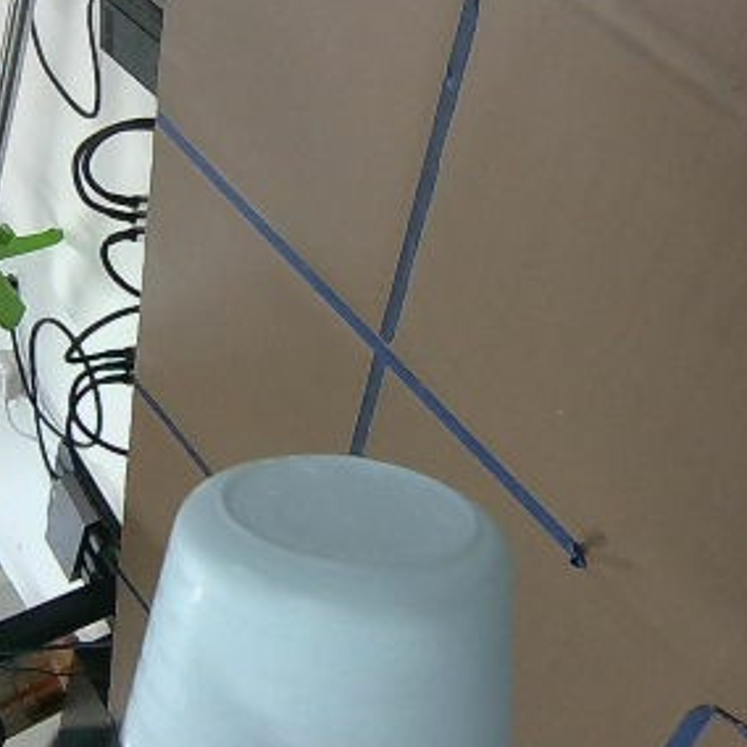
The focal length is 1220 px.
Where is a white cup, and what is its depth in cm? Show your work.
Pixel: (322, 698)
Edges: (133, 693), (509, 703)
Apparent span = √((509 − 133)² + (703 − 693)²) = 376 px
Real span ≈ 6.1 cm
Depth = focal length × real span / apparent span = 1220 × 6.1 / 376 = 19.8 cm
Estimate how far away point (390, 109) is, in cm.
59.1
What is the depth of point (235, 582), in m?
0.184
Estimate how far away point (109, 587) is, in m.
1.286
